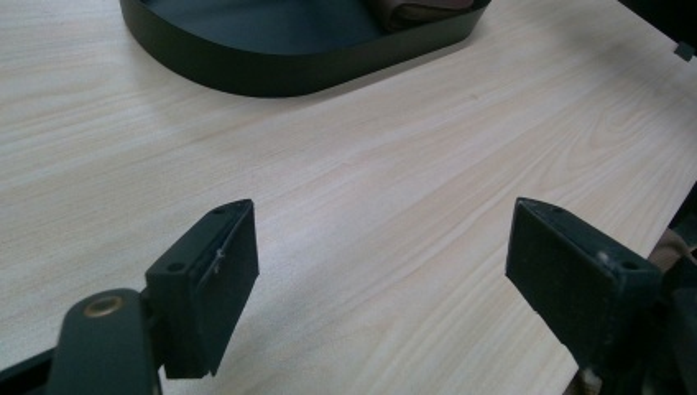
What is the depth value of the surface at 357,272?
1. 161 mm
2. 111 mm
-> 1
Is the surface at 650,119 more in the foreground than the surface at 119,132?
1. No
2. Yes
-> 1
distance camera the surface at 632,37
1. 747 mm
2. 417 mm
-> 2
